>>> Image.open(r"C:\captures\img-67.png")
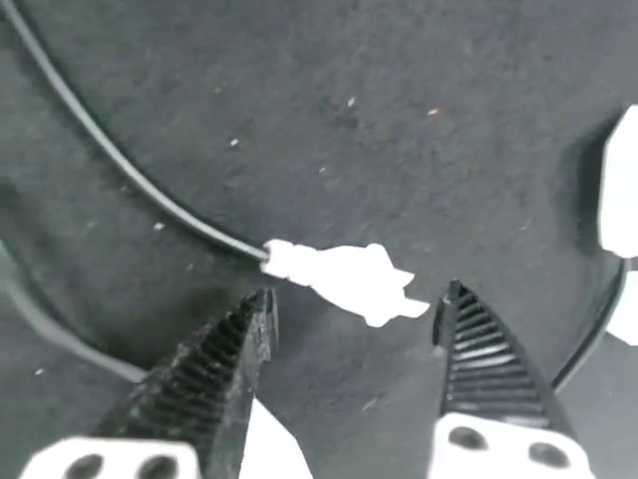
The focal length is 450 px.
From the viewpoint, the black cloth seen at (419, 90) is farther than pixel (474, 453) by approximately 5.7 centimetres.
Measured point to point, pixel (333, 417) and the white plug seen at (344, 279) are 6.6 centimetres apart.
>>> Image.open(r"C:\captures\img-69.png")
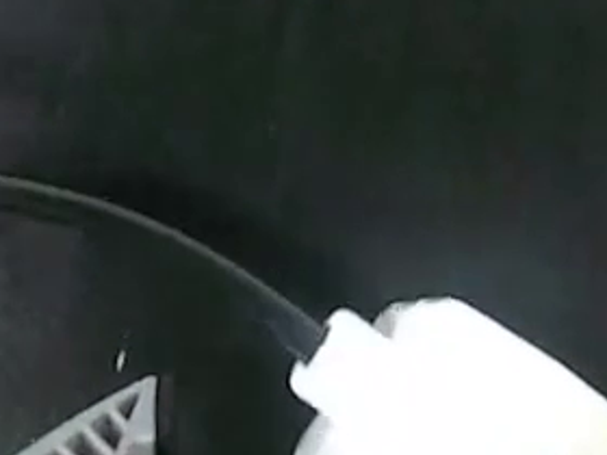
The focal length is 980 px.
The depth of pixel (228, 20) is 12.0 centimetres.
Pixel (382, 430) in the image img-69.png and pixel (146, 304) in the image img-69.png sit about 3.4 centimetres from each other.
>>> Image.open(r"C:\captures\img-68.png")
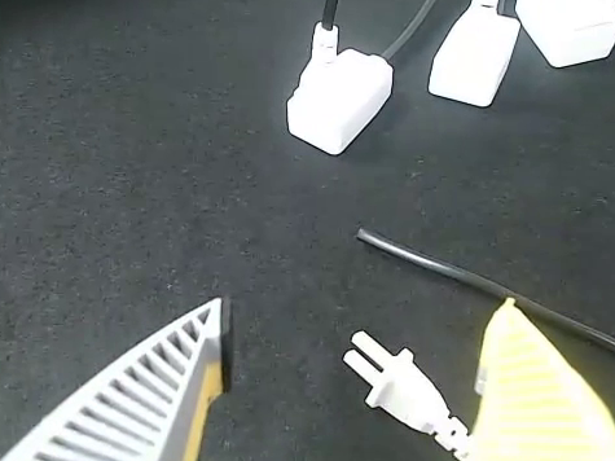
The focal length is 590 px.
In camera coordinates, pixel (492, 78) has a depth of 27.0 centimetres.
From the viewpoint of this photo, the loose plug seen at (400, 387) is 19.2 centimetres away.
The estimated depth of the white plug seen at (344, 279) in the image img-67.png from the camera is 15.0 centimetres.
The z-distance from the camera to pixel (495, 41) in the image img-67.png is 13.5 centimetres.
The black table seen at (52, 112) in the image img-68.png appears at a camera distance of 28.9 centimetres.
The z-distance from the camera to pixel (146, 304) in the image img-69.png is 12.5 centimetres.
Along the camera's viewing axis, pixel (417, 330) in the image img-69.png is 11.4 centimetres out.
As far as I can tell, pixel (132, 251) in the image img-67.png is 11.3 centimetres from the camera.
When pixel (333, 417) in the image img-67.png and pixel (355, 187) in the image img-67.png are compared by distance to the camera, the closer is pixel (355, 187) in the image img-67.png.
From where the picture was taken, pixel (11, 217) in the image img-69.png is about 12.1 centimetres away.
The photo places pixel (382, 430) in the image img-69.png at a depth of 11.4 centimetres.
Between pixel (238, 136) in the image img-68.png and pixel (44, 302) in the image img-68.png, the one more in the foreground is pixel (44, 302) in the image img-68.png.
